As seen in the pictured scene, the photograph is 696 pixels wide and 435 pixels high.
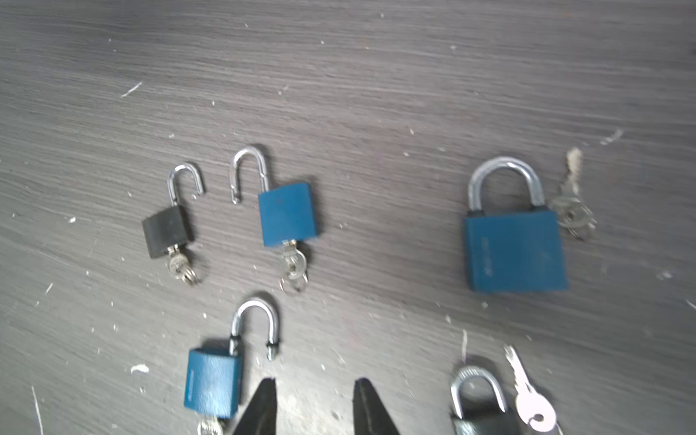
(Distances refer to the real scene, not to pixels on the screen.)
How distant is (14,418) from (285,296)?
26.0cm

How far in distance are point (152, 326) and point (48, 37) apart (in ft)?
0.946

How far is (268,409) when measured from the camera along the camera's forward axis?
7.4 centimetres

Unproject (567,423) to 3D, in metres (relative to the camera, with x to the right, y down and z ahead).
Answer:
(0.115, 0.102, 0.165)

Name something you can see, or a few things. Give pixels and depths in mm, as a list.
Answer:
- grey table (325,52): 214 mm
- black lock key (176,262): 201 mm
- big lock key (572,208): 177 mm
- big blue shut lock (513,251): 166 mm
- small black open lock (166,232): 199 mm
- little loose key (532,406): 167 mm

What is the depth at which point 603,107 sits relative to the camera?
185 mm

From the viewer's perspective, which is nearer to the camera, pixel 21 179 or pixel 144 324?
pixel 144 324

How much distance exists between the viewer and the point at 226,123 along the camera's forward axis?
21.7cm

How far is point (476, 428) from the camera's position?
0.161 meters

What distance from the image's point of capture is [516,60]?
0.641 ft

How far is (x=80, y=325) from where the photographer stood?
21.2 centimetres

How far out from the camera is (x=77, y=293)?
21.7 cm

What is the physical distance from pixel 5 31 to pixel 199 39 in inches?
9.46

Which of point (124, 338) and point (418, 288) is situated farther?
point (124, 338)

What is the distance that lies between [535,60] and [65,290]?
14.96 inches

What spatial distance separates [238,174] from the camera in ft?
0.689

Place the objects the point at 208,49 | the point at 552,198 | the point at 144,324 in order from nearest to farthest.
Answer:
1. the point at 552,198
2. the point at 144,324
3. the point at 208,49

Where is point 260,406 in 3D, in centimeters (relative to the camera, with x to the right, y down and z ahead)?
(-2.4, 4.7, 7.4)
